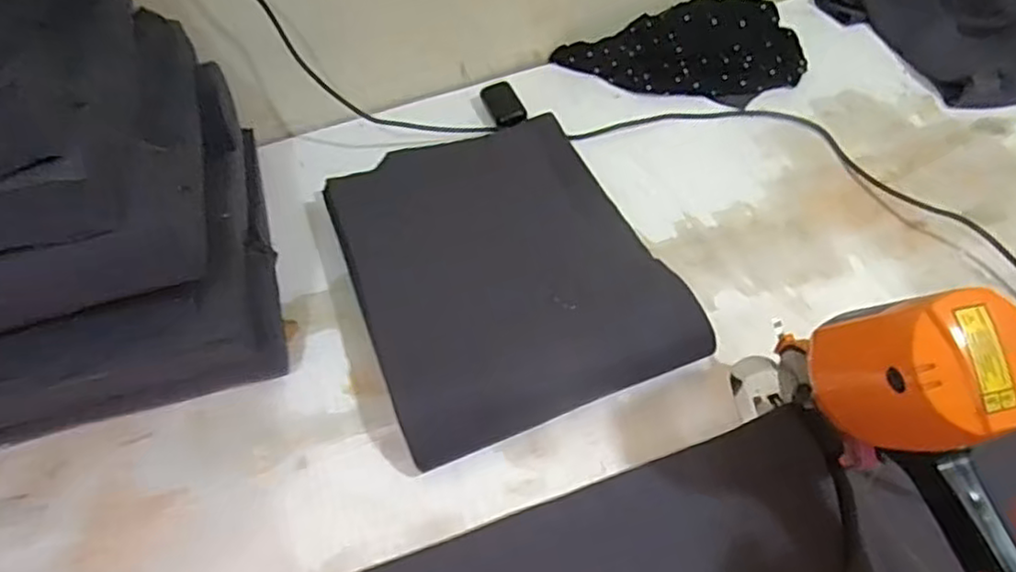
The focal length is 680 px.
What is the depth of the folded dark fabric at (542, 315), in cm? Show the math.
Edge pixels: (394, 412), (691, 290)
True size ≈ 34.0 cm
Apparent size = √((691 - 394)² + (412 - 290)²) = 321 px
Distance = focal length × true size / apparent size = 680 × 34.0 / 321 = 72.0 cm
